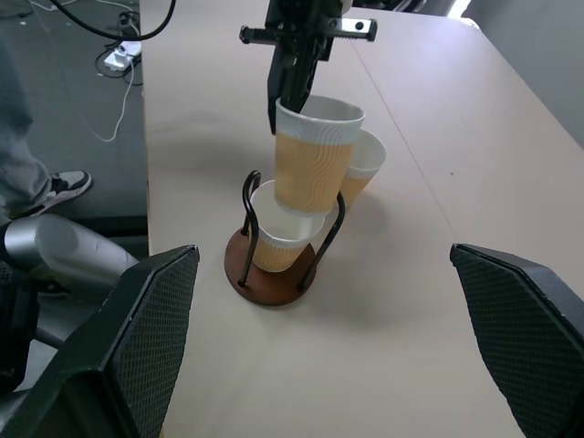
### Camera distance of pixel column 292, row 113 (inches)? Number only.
9.8

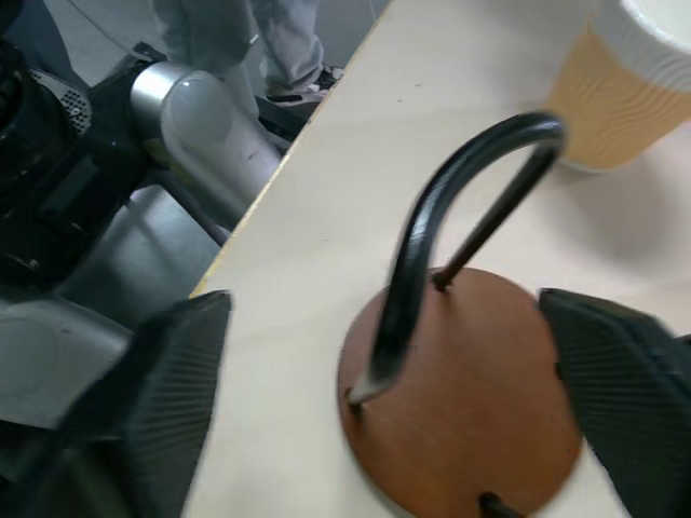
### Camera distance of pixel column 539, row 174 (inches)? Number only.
4.4

